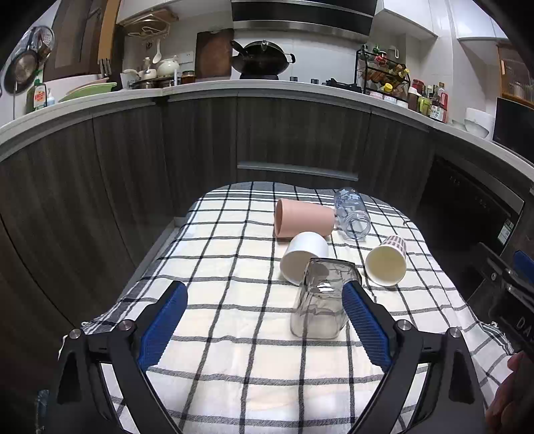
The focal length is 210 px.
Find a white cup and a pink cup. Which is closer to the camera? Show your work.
White cup: pixel (306, 246), depth ≈ 27.4 cm
Pink cup: pixel (295, 217), depth ≈ 35.6 cm
Depths: 27.4 < 35.6
Closer to the camera: white cup
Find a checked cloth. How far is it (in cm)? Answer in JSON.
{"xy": [232, 370], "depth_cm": 18.5}
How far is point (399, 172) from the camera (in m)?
0.844
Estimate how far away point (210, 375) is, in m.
0.176
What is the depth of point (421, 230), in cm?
86.0
